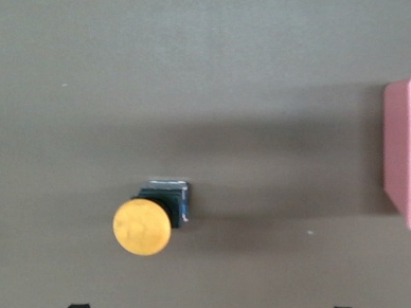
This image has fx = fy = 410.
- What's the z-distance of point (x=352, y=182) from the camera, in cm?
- 33.6 centimeters.
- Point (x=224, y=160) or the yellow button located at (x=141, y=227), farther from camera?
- Point (x=224, y=160).
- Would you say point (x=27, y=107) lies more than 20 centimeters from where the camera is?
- Yes.
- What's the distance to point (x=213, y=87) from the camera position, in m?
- 0.331 meters.
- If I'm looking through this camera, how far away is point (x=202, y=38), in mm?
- 324 millimeters.
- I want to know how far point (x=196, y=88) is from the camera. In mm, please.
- 332 millimeters.
